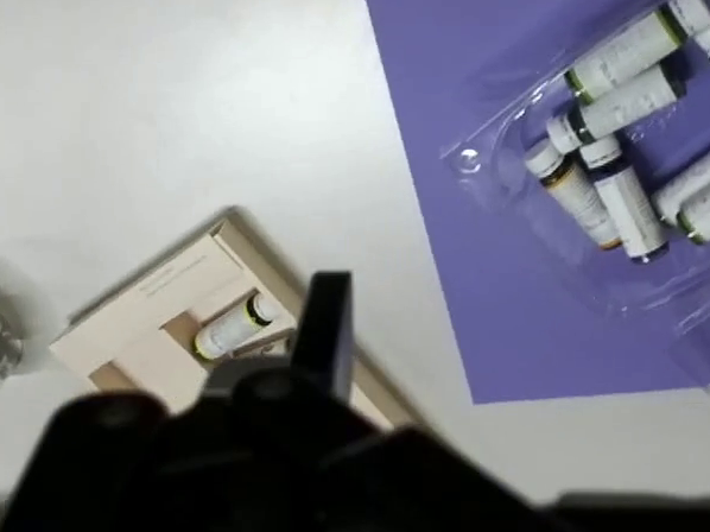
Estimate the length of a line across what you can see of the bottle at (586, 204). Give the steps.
Actual span ≈ 7.8 cm
Edge pixels: (535, 145), (619, 241)
Span in pixels = √((619 - 535)² + (241 - 145)²) = 128 px
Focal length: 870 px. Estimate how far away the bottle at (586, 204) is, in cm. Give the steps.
Distance = focal length × actual span / span in pixels = 870 × 7.8 / 128 = 53.0 cm
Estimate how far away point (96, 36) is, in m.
0.543
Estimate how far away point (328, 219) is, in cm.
58.6
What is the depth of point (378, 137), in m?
0.549
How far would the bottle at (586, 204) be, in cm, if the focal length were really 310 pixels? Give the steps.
Distance = focal length × actual span / span in pixels = 310 × 7.8 / 128 = 18.9 cm
